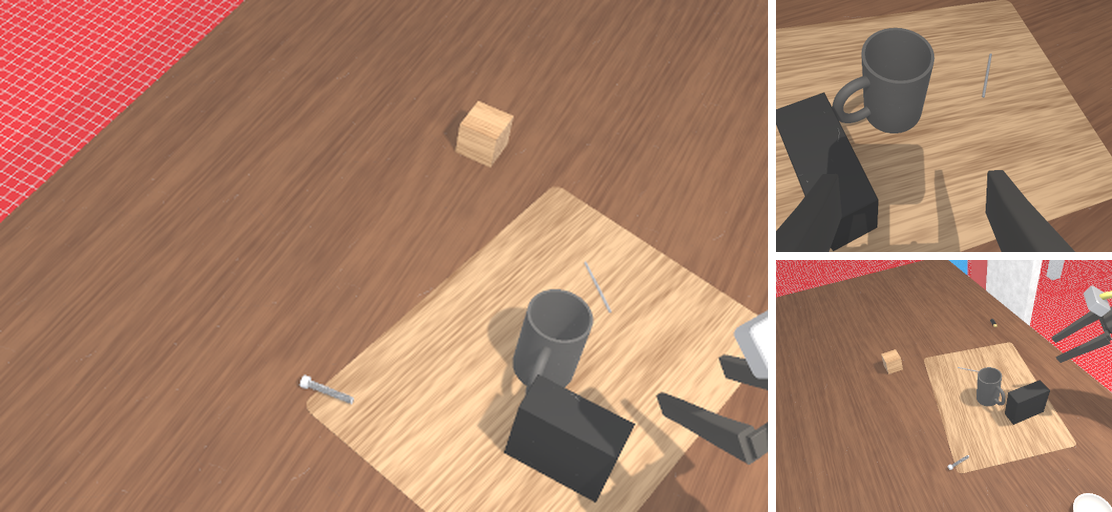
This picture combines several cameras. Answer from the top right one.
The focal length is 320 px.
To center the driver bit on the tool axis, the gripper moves 9 cm to the right and 1 cm up.
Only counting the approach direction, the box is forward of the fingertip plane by 10 cm.
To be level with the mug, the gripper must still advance 16 cm.
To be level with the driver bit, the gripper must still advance 28 cm.
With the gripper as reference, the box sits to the left.
